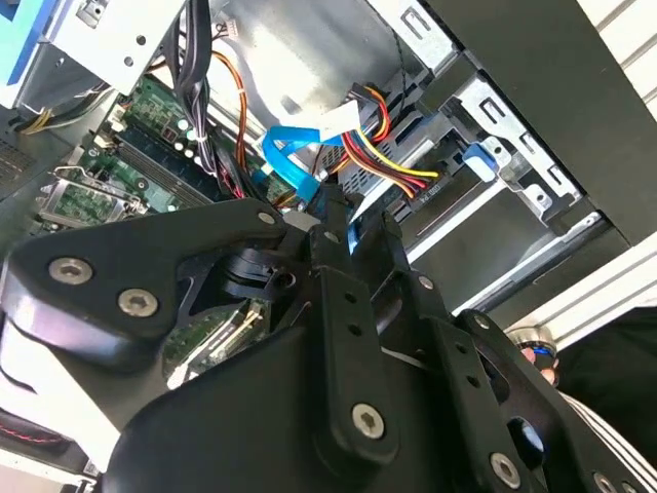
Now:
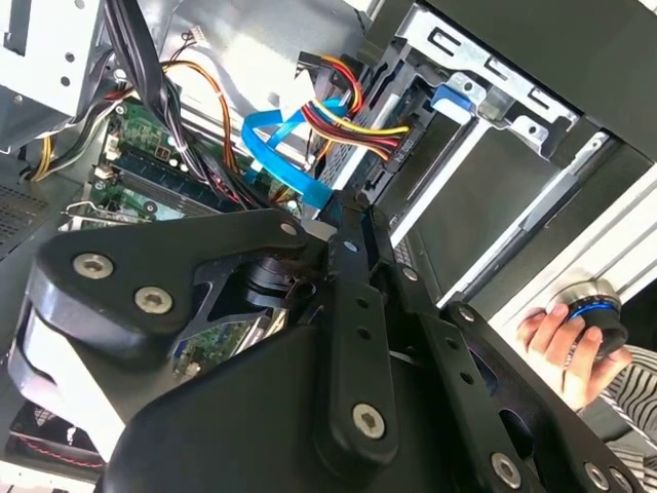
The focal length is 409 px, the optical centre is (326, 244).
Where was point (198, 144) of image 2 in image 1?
[215, 137]
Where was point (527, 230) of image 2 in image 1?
[516, 282]
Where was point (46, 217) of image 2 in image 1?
[33, 175]
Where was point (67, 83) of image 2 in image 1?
[130, 64]
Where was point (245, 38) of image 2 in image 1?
[277, 42]
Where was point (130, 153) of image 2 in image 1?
[136, 128]
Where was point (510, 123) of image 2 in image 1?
[523, 188]
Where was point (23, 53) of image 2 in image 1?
[94, 27]
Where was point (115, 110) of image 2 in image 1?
hidden
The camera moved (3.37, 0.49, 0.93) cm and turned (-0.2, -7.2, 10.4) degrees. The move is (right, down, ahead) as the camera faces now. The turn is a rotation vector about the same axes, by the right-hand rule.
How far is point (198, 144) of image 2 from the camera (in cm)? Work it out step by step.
Match in image 1: (215, 137)
Lens distortion: small
With the camera's turn undone = (215, 137) rotated by (0.2, 7.2, -10.4) degrees = (251, 155)
Parallax in x = 251 − 198 = 53 px
Pixels from centre = 251 − 326 = -75 px
Depth = (focal length × move right − pixels from centre × move ahead) ÷ parallax = (409 × 3.37 − (-75) × 0.93) ÷ 53 = (1378.33 − (-69.75)) ÷ 53 = 1448.08 ÷ 53 = 27.3 cm
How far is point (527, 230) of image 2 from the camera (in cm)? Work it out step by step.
Match in image 1: (516, 282)
Lens distortion: small
With the camera's turn undone = (516, 282) rotated by (0.2, 7.2, -10.4) degrees = (586, 241)
Parallax in x = 586 − 527 = 59 px
Pixels from centre = 586 − 326 = 260 px
Depth = (focal length × move right − pixels from centre × move ahead) ÷ parallax = (409 × 3.37 − 260 × 0.93) ÷ 59 = (1378.33 − 241.8) ÷ 59 = 1136.53 ÷ 59 = 19.3 cm
